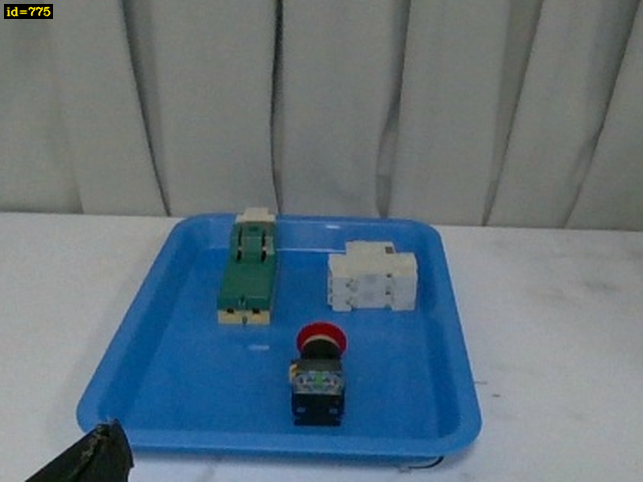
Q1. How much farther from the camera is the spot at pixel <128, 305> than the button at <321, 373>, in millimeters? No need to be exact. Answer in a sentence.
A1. The depth gap between the button at <321, 373> and the farther spot at pixel <128, 305> is 134 millimeters.

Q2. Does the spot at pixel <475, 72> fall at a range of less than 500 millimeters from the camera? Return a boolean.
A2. False

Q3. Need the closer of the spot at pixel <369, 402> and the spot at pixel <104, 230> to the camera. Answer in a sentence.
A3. Between the spot at pixel <104, 230> and the spot at pixel <369, 402>, the nearer to the camera turns out to be the spot at pixel <369, 402>.

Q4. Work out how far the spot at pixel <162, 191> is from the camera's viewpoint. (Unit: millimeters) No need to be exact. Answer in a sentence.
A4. From the lens, the spot at pixel <162, 191> is about 755 millimeters away.

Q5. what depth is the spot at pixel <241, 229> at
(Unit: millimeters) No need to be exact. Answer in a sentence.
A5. In this image, the depth of the spot at pixel <241, 229> is roughly 640 millimeters.

